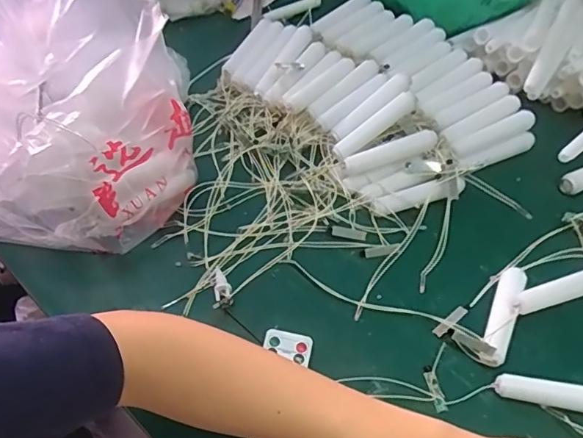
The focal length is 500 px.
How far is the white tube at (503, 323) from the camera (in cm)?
40.5
